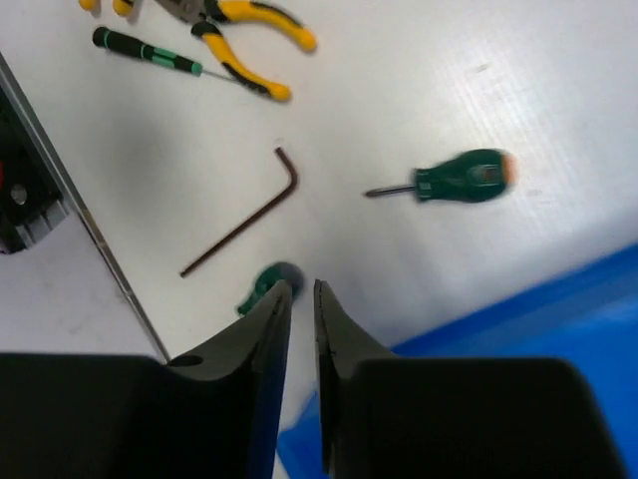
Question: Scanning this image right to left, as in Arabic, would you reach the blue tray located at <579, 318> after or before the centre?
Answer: before

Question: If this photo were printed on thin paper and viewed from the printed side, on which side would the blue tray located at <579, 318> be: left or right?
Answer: right

